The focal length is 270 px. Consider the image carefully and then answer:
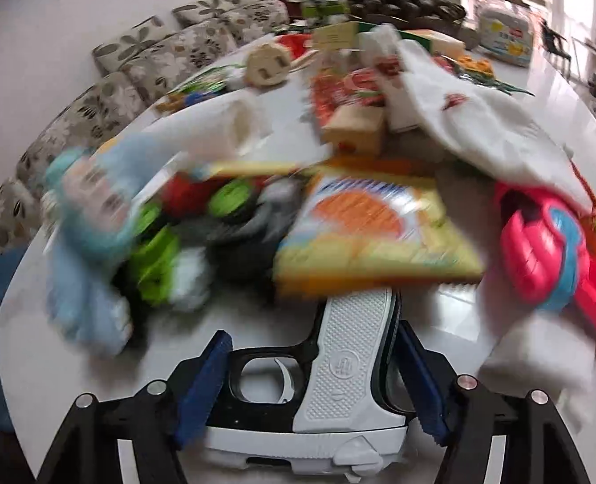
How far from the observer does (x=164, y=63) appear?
47.62 inches

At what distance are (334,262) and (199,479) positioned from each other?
0.123m

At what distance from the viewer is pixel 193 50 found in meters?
1.332

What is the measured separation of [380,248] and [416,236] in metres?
0.018

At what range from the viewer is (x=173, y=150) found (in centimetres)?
18.6

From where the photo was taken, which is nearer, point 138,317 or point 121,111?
point 138,317

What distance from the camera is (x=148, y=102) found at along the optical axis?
121.7 centimetres

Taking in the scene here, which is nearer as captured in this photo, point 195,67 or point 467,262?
point 467,262

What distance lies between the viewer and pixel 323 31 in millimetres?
230

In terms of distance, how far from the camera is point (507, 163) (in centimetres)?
10.4

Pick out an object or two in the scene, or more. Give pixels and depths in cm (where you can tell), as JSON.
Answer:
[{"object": "white cloth", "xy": [479, 119], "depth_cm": 11.7}, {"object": "white table", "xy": [83, 358]}, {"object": "light blue cloth", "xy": [87, 239], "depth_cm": 10.4}, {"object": "paper roll", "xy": [220, 128], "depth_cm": 18.3}]

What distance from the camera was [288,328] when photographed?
12.9 centimetres

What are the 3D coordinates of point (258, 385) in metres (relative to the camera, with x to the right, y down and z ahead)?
(-0.019, 0.066, 0.113)

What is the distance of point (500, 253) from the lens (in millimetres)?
121

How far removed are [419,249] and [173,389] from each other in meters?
0.103

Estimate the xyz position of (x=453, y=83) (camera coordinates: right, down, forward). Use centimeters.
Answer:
(9.5, -10.2, 13.1)

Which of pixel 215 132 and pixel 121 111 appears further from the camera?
pixel 121 111

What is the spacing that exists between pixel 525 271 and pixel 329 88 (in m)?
0.211
